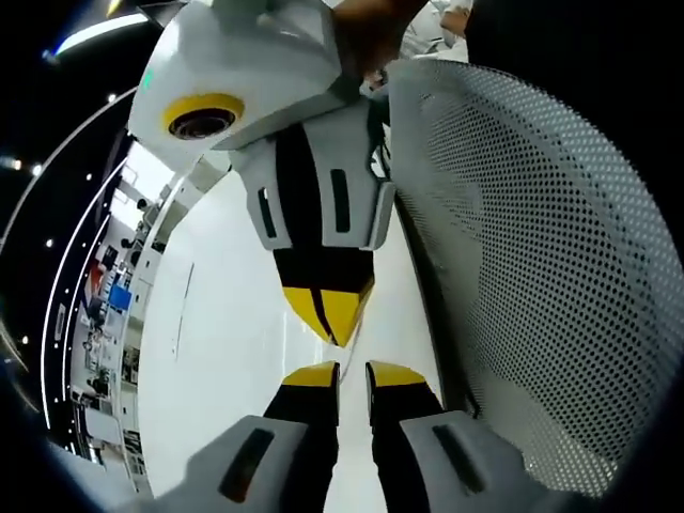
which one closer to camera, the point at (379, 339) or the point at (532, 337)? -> point at (532, 337)
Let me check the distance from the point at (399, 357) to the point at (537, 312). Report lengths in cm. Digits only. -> 13.1
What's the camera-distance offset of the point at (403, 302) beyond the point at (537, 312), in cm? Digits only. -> 12.2
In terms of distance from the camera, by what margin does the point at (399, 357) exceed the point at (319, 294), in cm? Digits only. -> 6.6
